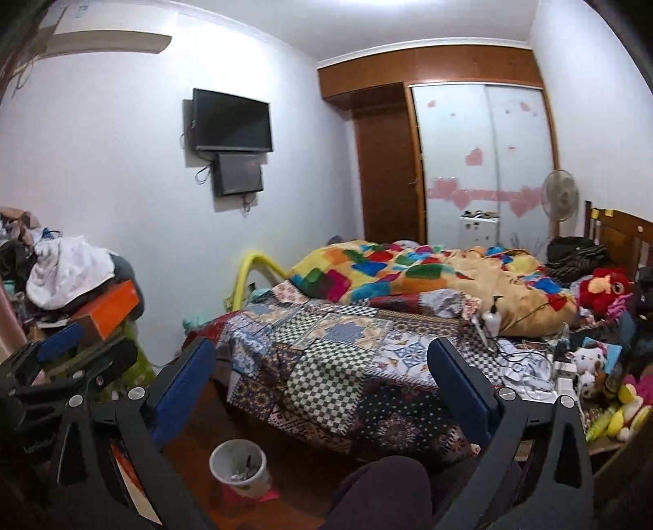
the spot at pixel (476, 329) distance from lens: 27 in
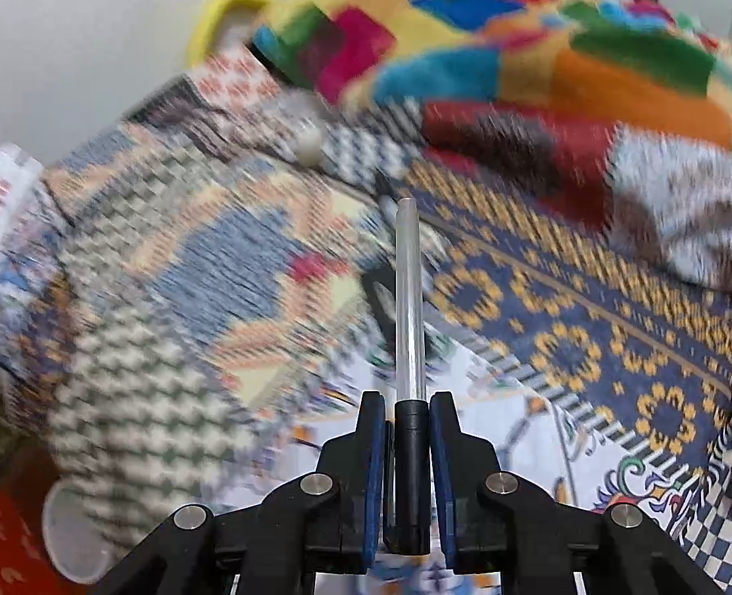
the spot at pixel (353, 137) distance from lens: 14 in
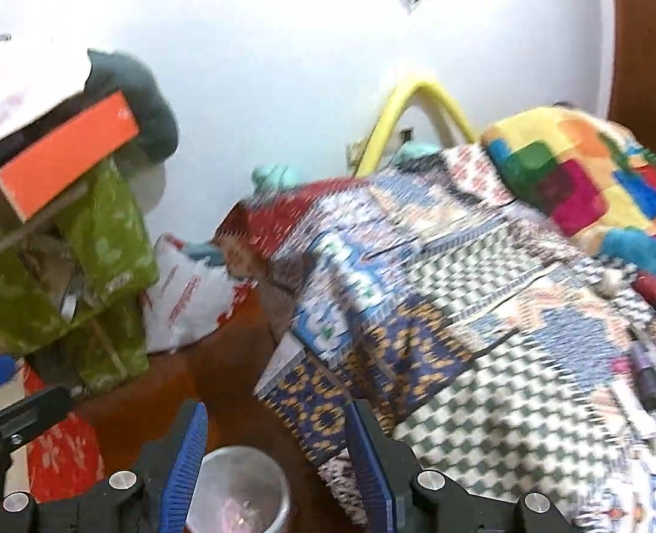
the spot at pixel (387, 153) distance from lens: 54 in
